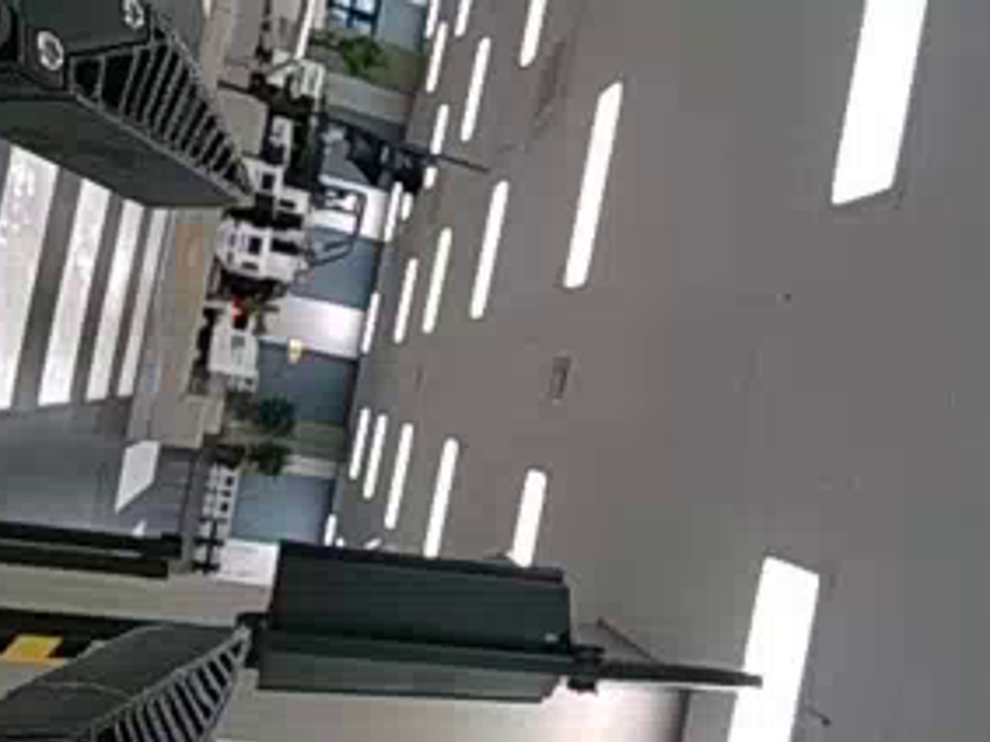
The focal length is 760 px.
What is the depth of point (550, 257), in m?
4.986
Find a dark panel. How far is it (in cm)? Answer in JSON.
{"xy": [414, 621], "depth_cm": 170.1}
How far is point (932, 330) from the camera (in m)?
1.998
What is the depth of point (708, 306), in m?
3.060
